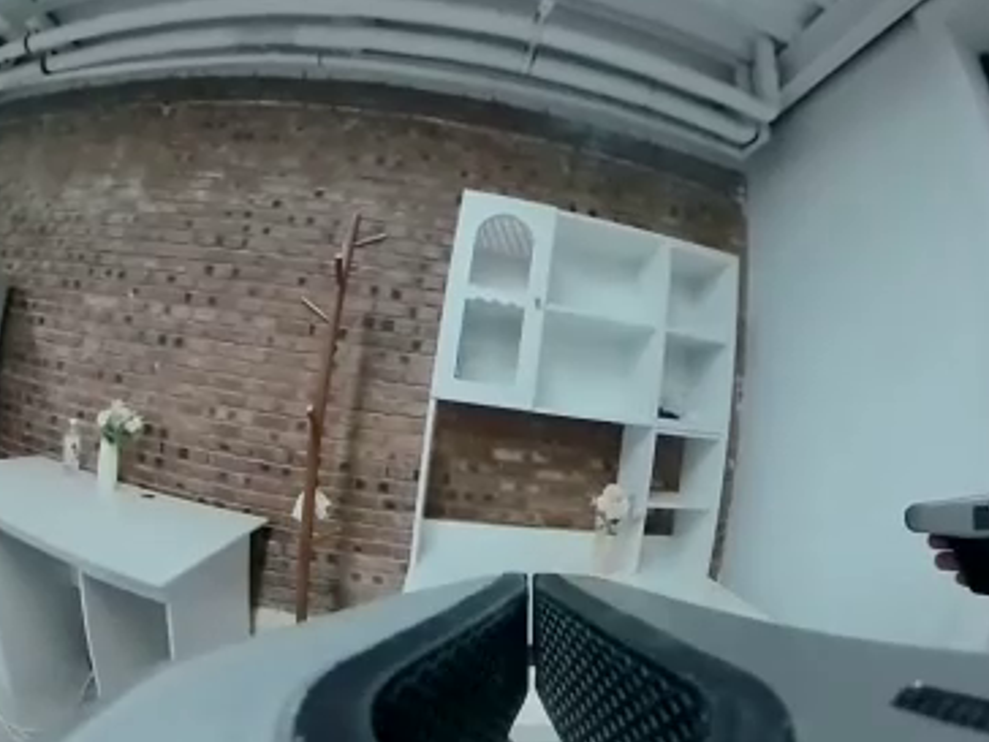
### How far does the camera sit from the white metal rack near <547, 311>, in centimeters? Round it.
about 121 centimetres

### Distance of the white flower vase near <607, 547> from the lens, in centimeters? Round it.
about 124 centimetres

